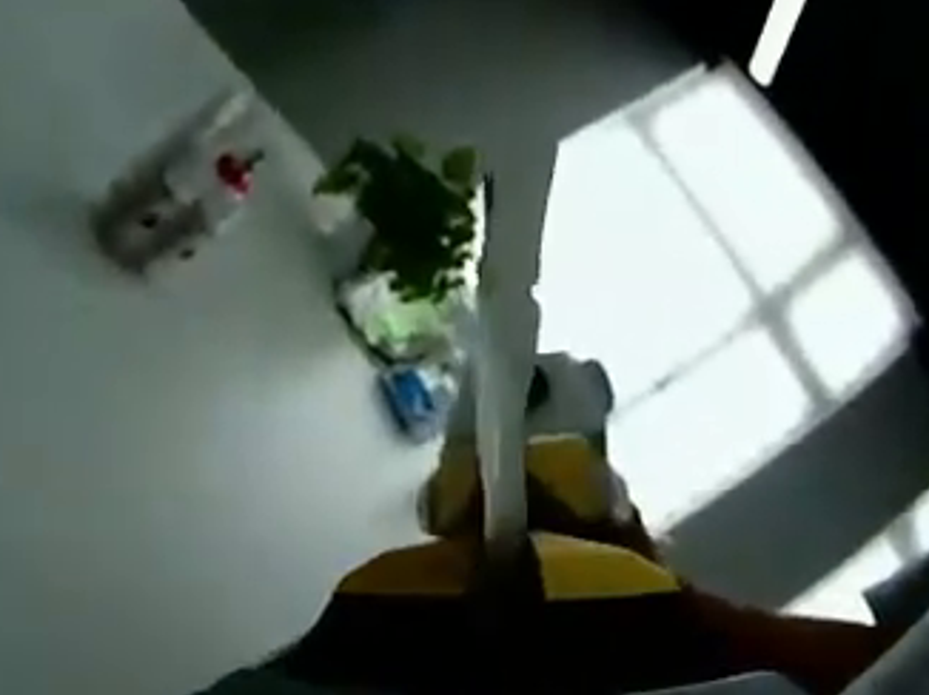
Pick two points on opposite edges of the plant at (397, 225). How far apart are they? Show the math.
Physical span ≈ 34.3 cm
Endpoints: (397, 138), (397, 294)
Span in the image = 294 − 138 = 156 px
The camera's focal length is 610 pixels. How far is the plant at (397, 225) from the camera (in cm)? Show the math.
Depth = focal length × physical span / span in the image = 610 × 34.3 / 156 = 134.1 cm
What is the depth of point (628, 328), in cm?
262.7
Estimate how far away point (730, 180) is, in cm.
279.8
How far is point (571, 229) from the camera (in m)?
2.762
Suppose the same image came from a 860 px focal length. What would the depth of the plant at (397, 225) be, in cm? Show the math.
Depth = focal length × physical span / span in the image = 860 × 34.3 / 156 = 189.1 cm
